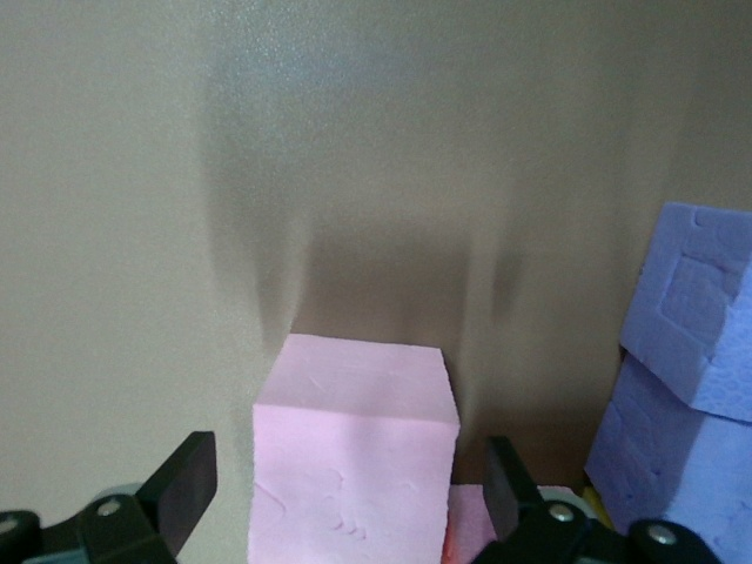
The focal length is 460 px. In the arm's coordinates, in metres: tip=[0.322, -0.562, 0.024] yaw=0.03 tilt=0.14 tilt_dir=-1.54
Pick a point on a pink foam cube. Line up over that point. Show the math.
Pink foam cube: at (354, 470)
Going straight down, the gripper lands at: (351, 459)
Gap right in the picture ≈ 0.002 m
Gap up in the picture ≈ 0.014 m (as if seen from straight overhead; perspective puts the point's pixel below the landing spot)
Picture right, in the arm's axes = (cos(yaw), sin(yaw)) = (cos(0.03), sin(0.03)) = (1.000, 0.030)
Picture up, in the arm's axes = (-sin(yaw), cos(yaw)) = (-0.030, 1.000)
Move = gap right × picture right + gap up × picture up = 0.002 × (1.000, 0.030) + 0.014 × (-0.030, 1.000) = (0.002, 0.014) m
Goal = tip + move = (0.322, -0.562) + (0.002, 0.014) = (0.324, -0.548) m
Distance to move = √(0.002² + 0.014²) = 0.014 m
Lined up before moving (within 0.02 m)? 0.014 < 0.02, so yes
